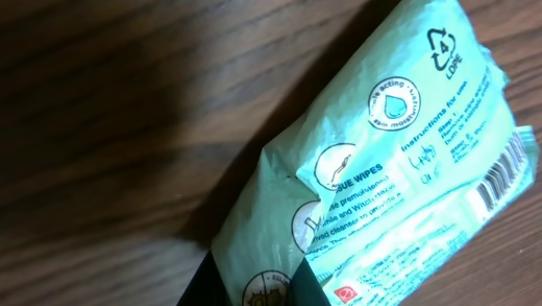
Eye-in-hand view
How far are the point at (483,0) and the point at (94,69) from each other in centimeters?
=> About 11.1 cm.
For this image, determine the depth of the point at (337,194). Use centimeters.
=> About 8.9 cm.
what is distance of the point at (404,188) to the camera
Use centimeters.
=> About 9.2 cm.
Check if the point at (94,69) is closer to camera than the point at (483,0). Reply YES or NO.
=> YES.
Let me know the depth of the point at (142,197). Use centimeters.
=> About 8.9 cm.
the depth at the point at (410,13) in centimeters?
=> About 8.3 cm.
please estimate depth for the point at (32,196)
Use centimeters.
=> About 7.9 cm.
